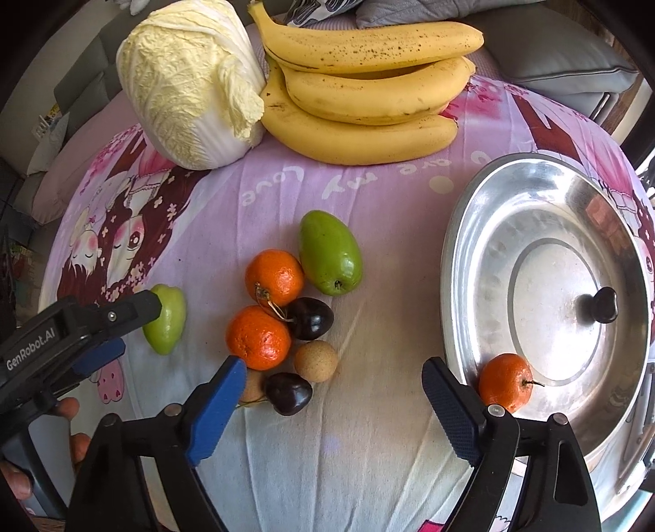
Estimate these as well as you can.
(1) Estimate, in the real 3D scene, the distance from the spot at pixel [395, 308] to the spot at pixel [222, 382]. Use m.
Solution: 0.11 metres.
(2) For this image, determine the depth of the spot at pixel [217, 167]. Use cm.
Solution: 20 centimetres.
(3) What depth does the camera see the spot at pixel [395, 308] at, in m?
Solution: 0.15 metres.
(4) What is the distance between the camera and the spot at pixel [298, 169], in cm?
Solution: 19 centimetres.
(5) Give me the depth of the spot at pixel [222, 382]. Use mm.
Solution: 86 millimetres.
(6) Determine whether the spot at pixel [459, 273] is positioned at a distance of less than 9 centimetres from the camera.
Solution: Nope.
